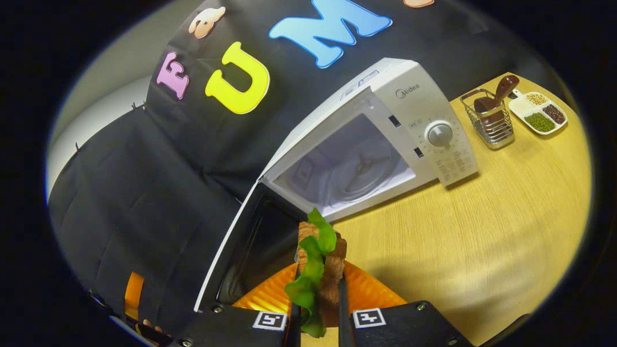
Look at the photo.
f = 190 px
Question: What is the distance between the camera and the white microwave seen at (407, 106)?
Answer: 19.9 centimetres

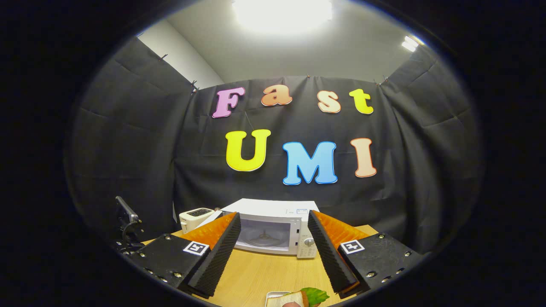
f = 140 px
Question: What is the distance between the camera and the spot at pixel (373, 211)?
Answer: 65.6 centimetres

